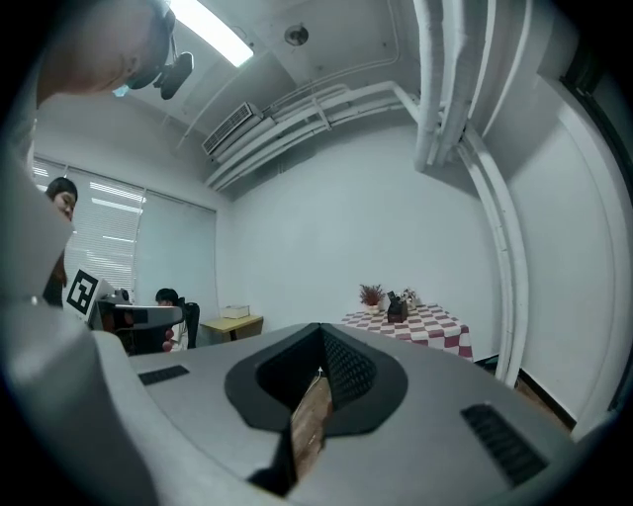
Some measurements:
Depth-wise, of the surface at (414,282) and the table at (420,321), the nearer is the table at (420,321).
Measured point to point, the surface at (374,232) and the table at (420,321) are 0.85 m apart.
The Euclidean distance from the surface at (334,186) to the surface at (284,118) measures 0.99 m.
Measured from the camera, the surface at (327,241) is 1.54 m away.
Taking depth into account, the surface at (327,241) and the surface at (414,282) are 0.91 m apart.
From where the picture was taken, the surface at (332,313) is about 1.44 m away.
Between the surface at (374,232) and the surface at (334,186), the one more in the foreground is the surface at (374,232).
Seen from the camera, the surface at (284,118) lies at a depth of 1.32 m.
